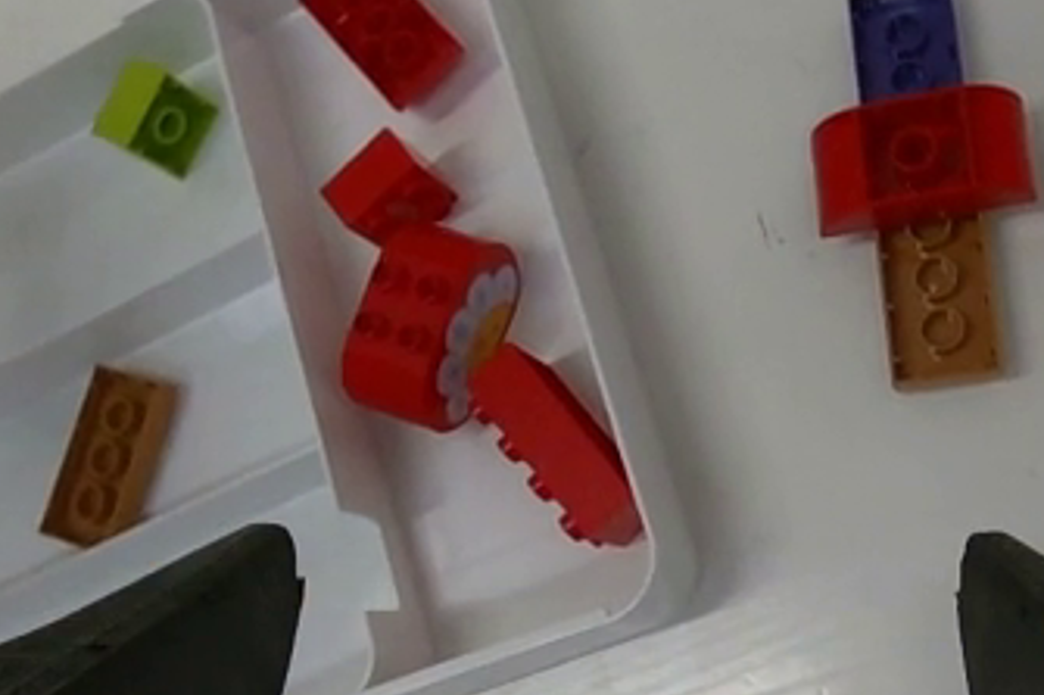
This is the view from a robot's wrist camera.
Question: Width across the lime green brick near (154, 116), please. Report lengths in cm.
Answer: 3.4

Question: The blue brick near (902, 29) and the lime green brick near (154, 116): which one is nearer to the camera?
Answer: blue brick

